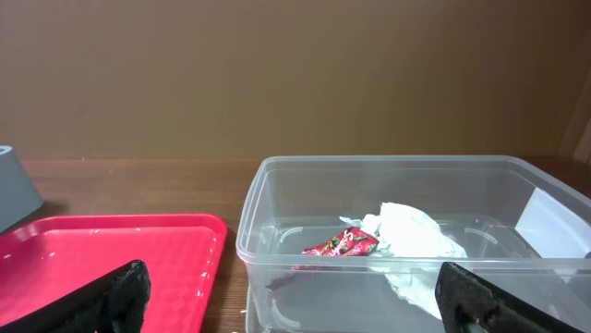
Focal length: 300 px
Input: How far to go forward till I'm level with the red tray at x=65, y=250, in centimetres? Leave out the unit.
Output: 23.3
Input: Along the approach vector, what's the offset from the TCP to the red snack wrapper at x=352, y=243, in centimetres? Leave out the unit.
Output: 21.2
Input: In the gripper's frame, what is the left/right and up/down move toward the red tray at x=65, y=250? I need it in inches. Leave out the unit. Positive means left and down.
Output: 11.8, 7.5
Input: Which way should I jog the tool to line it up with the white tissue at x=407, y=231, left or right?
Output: right
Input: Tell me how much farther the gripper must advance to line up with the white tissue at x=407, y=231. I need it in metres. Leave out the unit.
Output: 0.183
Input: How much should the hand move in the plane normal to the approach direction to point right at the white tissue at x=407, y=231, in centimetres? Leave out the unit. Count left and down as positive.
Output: -11.8, 12.0
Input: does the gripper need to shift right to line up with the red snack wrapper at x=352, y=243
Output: Yes.
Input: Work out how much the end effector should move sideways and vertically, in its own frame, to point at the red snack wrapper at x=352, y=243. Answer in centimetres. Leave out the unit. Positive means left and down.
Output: -6.9, 15.9
